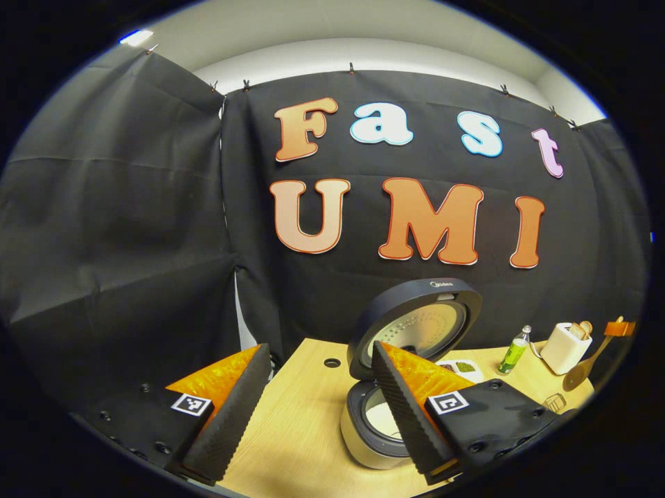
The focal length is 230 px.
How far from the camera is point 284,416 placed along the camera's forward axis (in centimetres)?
38.7

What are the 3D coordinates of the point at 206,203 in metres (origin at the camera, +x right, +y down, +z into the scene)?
(-0.526, -0.223, 0.800)

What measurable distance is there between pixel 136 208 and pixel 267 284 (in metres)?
0.703

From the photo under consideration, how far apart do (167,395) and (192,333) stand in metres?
0.831

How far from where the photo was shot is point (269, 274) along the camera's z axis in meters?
1.003

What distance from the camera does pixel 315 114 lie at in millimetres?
768

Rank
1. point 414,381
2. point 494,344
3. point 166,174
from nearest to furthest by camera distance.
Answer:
point 414,381 → point 166,174 → point 494,344

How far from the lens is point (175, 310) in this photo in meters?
0.601

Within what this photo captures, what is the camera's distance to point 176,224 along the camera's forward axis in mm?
646

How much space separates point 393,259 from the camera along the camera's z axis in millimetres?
771

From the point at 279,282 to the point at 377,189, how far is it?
638mm

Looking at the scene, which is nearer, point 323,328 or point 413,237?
point 413,237

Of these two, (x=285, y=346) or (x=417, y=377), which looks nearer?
(x=417, y=377)

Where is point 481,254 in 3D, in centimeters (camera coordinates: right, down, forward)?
(55.2, 2.2, 68.6)

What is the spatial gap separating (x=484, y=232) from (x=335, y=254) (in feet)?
1.906

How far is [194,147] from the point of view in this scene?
70.4 centimetres

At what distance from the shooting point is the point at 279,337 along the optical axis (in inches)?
42.39

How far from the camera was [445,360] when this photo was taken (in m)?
0.627

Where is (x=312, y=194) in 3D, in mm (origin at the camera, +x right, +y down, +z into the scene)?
(-74, -238, 824)

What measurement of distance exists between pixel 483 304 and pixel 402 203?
1.810ft

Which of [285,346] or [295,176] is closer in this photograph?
[295,176]

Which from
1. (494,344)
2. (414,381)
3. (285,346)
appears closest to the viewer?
(414,381)

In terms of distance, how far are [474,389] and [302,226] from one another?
84.2 centimetres
